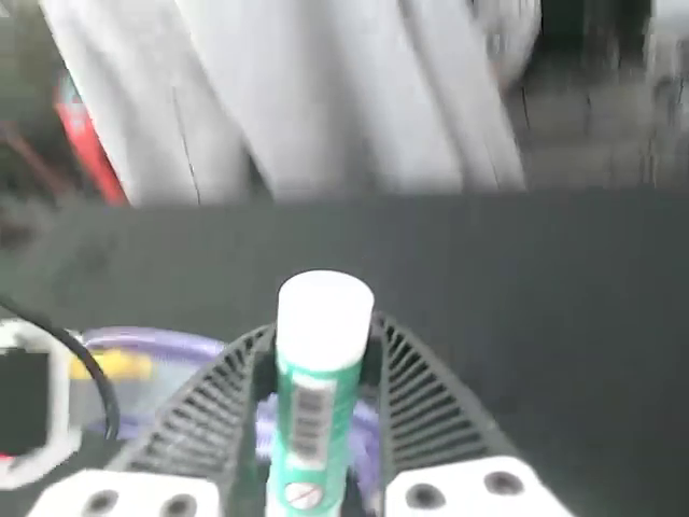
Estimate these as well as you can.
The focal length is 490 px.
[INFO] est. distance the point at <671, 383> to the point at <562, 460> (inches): 3.2
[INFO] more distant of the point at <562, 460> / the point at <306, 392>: point at <562, 460>
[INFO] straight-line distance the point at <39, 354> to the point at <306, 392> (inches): 5.9
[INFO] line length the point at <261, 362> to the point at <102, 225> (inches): 20.3
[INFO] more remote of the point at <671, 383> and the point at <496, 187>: point at <496, 187>
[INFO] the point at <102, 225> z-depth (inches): 22.1
